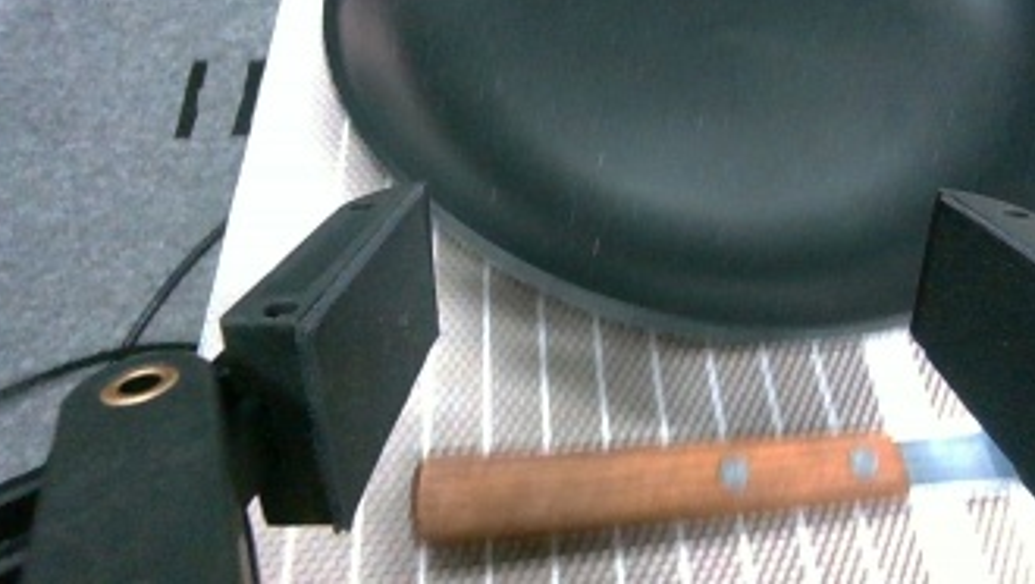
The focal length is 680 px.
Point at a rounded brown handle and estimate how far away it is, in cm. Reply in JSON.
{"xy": [484, 497], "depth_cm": 12.8}
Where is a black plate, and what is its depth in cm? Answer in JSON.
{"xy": [691, 39], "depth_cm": 20.5}
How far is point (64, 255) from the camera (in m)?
0.818
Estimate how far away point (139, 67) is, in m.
0.982
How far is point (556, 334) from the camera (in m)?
0.159
